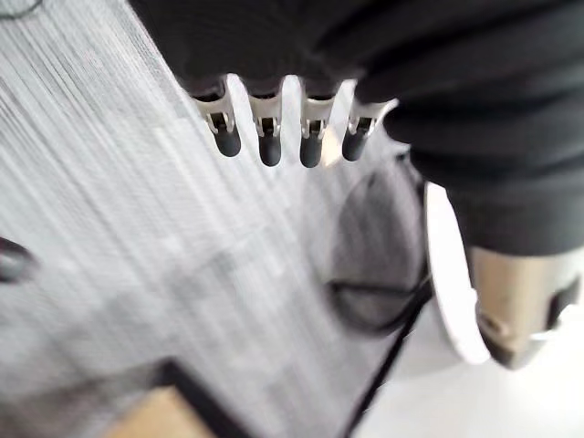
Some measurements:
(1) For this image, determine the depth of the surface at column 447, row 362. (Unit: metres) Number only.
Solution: 0.936
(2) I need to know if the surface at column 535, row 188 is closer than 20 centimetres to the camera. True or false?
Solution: true
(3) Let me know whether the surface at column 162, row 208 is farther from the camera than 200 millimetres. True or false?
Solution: true
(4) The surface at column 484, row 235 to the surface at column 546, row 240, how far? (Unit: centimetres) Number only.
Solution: 1.6
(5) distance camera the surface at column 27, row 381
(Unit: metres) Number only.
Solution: 0.406
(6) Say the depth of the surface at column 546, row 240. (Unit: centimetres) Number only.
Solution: 8.5
